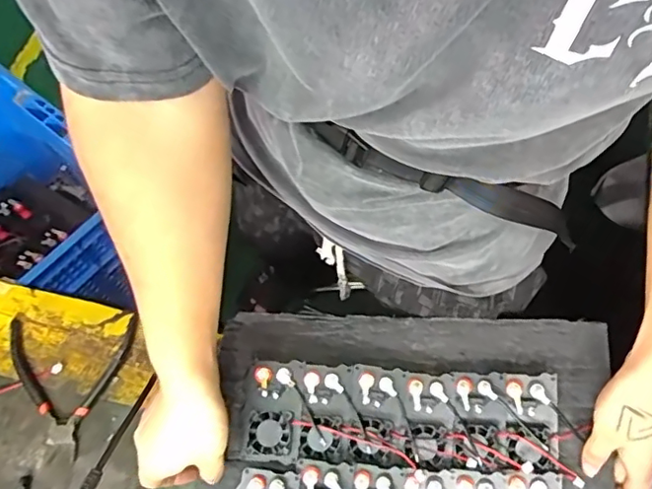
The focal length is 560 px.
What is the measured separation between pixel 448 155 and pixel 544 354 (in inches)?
10.63

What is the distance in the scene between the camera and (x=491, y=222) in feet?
1.446

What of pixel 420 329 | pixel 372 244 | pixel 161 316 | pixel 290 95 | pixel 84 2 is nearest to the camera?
pixel 84 2

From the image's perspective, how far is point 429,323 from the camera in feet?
1.876

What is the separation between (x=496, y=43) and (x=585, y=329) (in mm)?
380

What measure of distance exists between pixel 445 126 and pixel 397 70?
0.046m

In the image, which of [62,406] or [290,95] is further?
[62,406]

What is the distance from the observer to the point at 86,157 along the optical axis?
352mm

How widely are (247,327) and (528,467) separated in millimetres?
309

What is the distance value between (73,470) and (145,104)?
39.2 centimetres

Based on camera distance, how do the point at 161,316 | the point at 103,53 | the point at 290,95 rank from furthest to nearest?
1. the point at 161,316
2. the point at 290,95
3. the point at 103,53

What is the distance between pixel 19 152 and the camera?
110.9 cm

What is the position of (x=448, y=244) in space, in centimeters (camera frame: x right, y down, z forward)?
(10.4, 0.1, 46.1)

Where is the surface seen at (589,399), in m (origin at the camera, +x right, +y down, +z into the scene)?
(0.249, 0.146, 0.500)

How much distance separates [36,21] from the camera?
11.82 inches

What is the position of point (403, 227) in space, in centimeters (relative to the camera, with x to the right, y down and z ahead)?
(6.5, -1.4, 44.8)

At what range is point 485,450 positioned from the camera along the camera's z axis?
0.499 metres

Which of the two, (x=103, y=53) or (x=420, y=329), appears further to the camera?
(x=420, y=329)

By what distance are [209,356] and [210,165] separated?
0.153 m

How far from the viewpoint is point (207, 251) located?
40.6cm

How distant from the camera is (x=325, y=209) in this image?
0.440m

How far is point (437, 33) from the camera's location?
0.232 m

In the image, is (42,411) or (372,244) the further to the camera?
(42,411)
